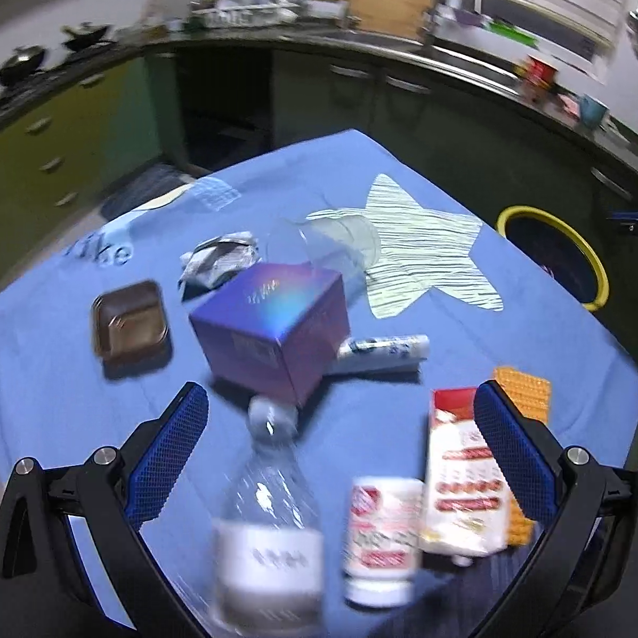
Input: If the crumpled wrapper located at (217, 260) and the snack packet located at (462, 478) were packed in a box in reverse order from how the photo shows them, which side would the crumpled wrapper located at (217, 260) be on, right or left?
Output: right
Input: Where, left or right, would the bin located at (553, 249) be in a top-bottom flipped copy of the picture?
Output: right
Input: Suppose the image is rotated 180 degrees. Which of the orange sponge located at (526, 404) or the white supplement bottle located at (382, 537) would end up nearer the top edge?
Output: the white supplement bottle
